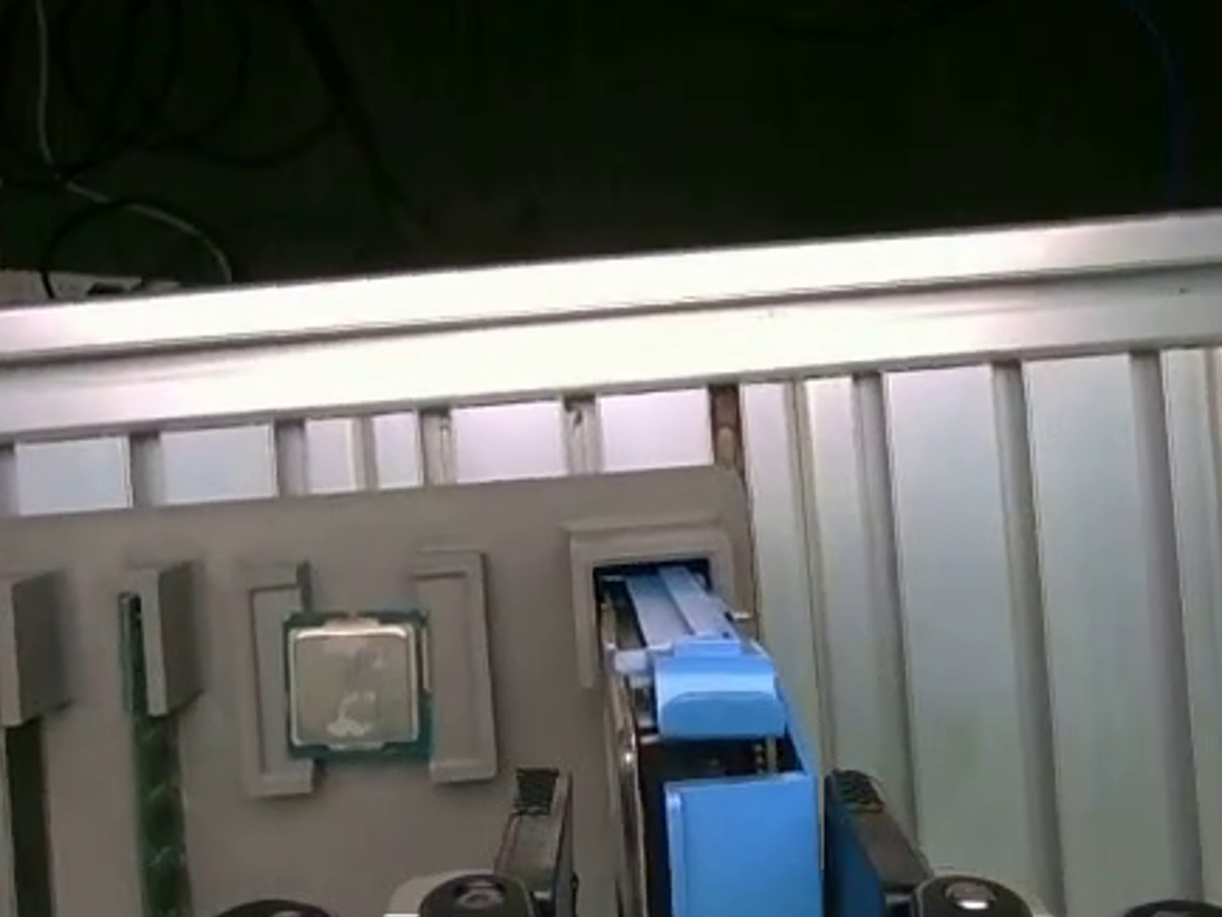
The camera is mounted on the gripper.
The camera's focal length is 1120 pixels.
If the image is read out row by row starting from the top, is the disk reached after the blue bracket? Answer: No.
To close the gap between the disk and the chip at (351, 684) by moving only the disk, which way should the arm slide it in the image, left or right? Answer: Left.
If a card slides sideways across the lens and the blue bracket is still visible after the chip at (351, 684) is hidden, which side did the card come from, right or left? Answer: Left.
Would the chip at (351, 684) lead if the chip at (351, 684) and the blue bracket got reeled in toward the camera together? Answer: No.
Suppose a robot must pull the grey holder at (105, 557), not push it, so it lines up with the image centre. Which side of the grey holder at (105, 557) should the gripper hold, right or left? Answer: Right.
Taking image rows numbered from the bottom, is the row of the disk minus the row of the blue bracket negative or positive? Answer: Positive.
